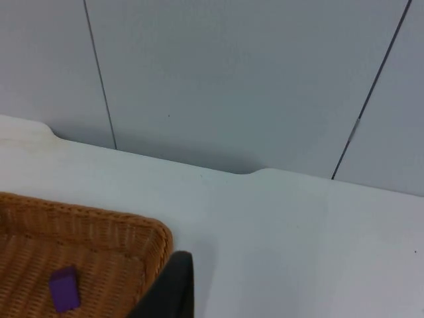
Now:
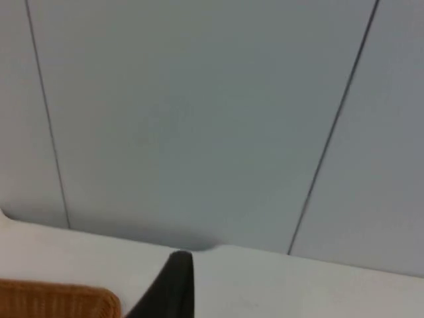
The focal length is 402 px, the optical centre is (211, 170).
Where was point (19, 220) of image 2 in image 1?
[67, 138]
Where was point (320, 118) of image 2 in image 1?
[380, 30]
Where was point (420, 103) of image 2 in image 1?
out of view
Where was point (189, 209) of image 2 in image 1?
[232, 131]
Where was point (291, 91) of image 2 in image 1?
out of view
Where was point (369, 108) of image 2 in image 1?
out of view
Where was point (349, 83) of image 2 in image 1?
out of view
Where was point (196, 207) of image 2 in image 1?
[239, 129]
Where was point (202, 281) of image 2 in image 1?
[243, 201]
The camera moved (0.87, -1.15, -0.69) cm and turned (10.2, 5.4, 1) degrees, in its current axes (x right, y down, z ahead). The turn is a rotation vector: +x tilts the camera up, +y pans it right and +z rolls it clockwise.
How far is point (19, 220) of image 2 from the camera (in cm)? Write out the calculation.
In image 1: (67, 138)
Lens distortion: small
With the camera's turn undone = (67, 138) rotated by (-10.2, -5.4, -1) degrees = (22, 213)
Shift in y = 213 - 220 = -7 px, too small to triangulate
Estimated depth ~ 77.0 cm
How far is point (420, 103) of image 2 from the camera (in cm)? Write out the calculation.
In image 1: out of view, so can't triangulate
Estimated depth ~ 49.3 cm
